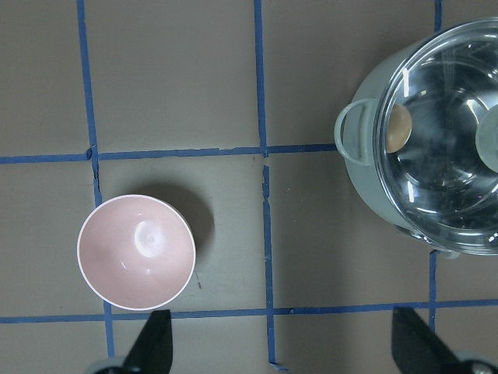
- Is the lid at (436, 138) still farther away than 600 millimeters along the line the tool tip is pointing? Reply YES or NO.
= NO
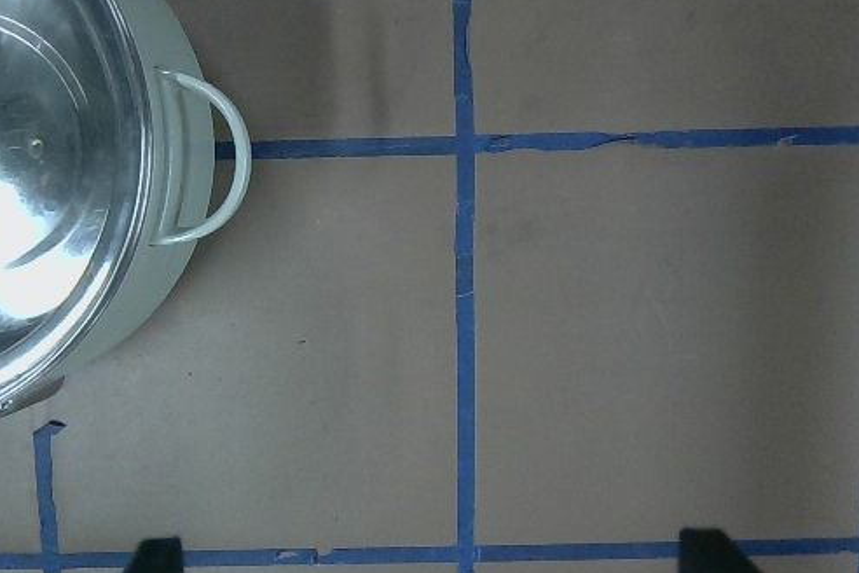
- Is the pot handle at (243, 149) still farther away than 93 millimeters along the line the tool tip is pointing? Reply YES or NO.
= YES
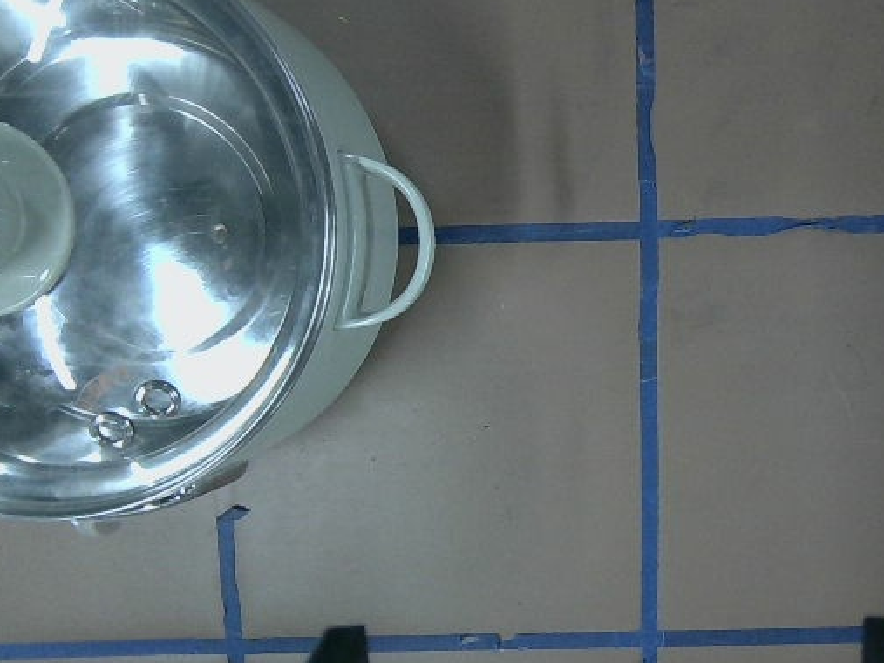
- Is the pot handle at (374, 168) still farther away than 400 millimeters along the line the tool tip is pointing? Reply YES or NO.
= NO
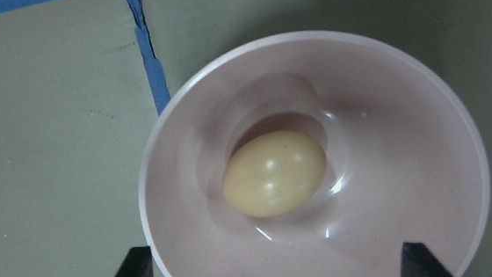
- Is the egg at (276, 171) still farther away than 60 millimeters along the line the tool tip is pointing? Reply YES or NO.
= NO
